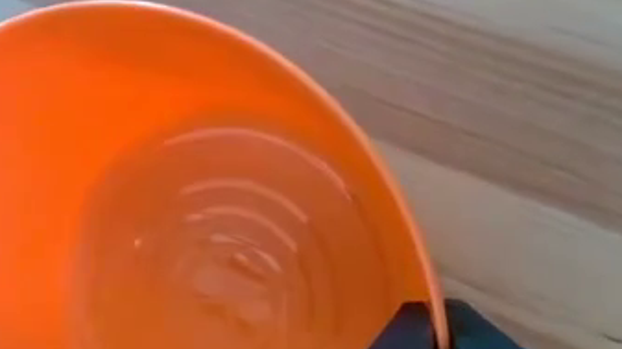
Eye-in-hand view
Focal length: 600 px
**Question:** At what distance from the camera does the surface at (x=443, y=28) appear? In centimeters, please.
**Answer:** 14.0 centimeters

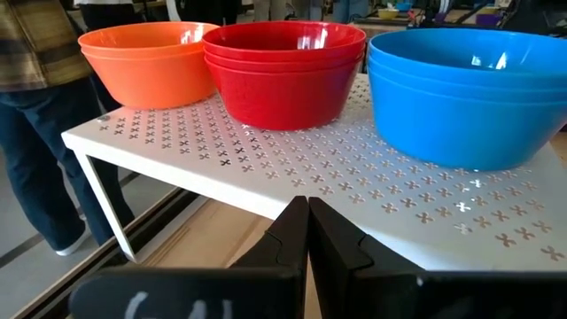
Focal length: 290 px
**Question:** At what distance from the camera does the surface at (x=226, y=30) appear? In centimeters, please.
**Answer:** 24.2 centimeters

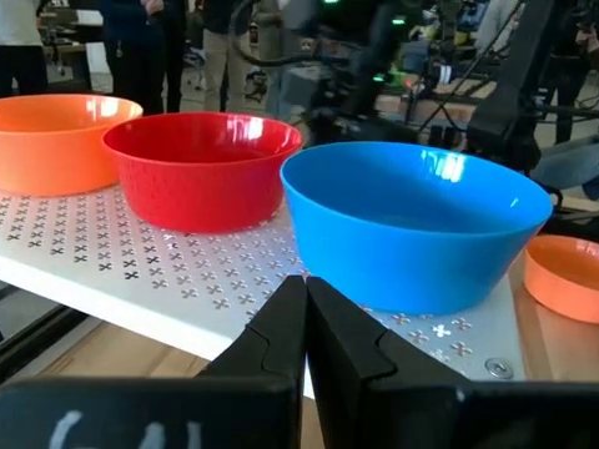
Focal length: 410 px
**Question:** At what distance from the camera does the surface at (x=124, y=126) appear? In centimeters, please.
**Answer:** 26.0 centimeters

